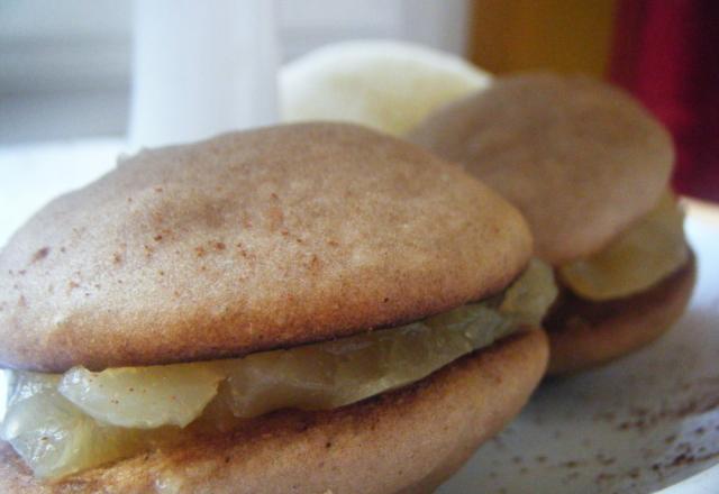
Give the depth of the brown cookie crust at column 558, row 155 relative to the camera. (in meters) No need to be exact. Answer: 0.33 m
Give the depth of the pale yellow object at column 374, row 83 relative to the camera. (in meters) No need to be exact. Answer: 0.44 m
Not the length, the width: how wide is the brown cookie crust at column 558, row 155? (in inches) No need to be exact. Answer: 2 in
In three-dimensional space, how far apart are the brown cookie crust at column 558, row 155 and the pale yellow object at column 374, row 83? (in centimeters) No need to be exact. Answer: 12 cm
